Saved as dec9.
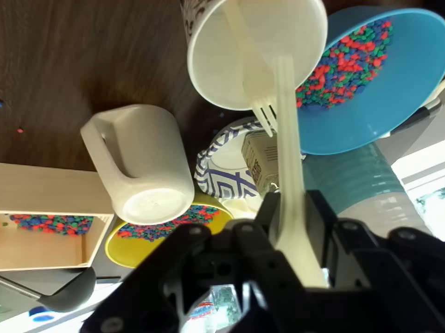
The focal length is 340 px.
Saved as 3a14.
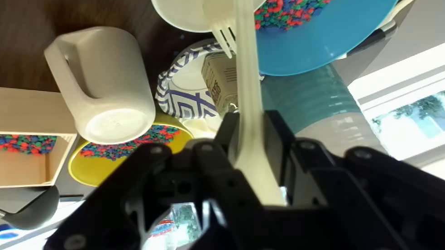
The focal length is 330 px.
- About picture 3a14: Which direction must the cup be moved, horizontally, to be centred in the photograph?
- right
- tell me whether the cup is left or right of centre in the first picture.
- left
